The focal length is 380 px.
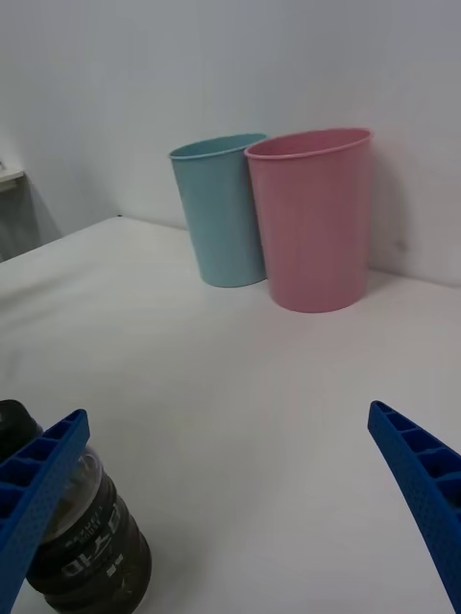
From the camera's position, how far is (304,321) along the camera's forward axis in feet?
1.756

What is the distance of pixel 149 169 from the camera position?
3.095ft

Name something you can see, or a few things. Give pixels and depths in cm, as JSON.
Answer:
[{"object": "bottle", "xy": [90, 542], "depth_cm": 21.8}]

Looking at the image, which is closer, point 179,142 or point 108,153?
point 179,142

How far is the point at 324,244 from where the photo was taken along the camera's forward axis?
0.493 m

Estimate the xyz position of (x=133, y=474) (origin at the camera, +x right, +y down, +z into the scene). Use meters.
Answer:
(-0.090, 0.161, 0.366)

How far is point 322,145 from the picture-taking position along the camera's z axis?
54.6cm

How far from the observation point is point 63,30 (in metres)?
0.913

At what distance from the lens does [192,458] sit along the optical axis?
1.218 ft

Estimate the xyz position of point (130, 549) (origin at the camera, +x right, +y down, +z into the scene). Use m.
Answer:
(-0.066, 0.163, 0.254)

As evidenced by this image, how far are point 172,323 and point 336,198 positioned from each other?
300 mm

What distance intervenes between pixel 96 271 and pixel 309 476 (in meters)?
0.647

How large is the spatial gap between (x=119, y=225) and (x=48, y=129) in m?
0.472

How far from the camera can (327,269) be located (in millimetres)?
512

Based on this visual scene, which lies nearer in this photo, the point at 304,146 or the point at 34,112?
the point at 304,146

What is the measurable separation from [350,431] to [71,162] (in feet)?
4.039

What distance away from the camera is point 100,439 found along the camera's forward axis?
1.350 ft

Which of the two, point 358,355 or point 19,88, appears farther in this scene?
point 19,88
